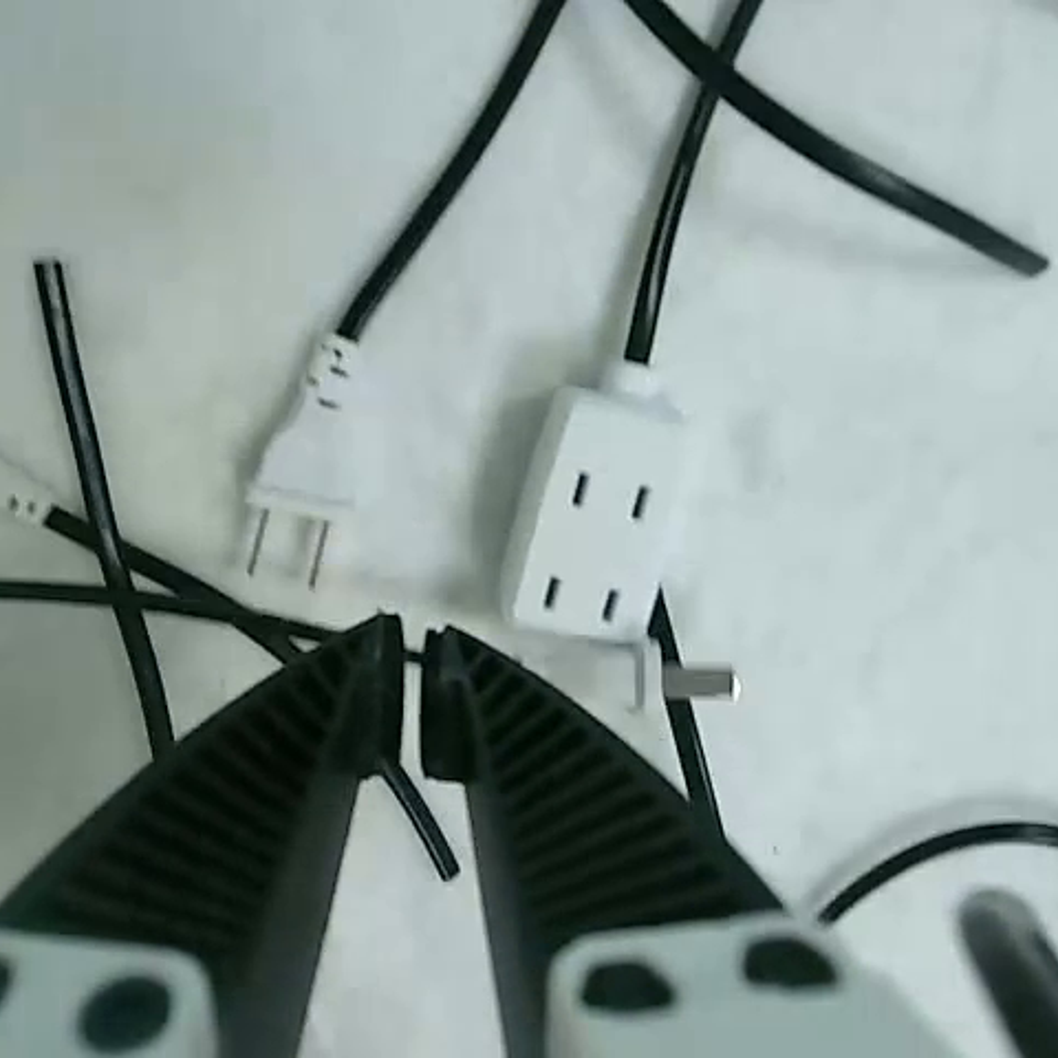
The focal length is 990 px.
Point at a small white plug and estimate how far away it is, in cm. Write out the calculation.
Location: (311, 461)
Opposite edges: (270, 444), (357, 482)
Size in the image = sqrt((357 - 270)^2 + (482 - 444)^2) = 95 px
Real size: about 1.9 cm
Depth = focal length * real size / size in the image = 990 * 1.9 / 95 = 19.8 cm
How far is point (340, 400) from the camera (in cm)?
20.3
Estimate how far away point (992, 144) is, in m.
0.188
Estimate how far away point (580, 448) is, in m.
0.186
